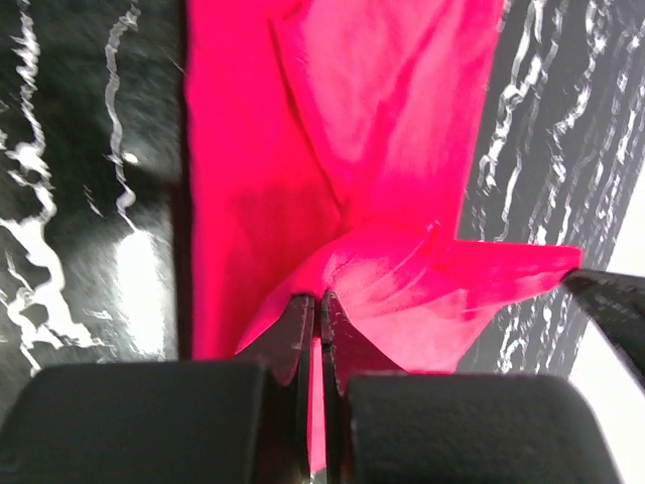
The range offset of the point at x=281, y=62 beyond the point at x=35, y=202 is 0.033 m.
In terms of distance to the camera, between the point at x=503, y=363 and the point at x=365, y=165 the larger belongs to the point at x=503, y=363.
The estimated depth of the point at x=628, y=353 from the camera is 0.210 m.
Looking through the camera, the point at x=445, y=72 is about 0.248 m away.
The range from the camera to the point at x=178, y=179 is 0.180 m.
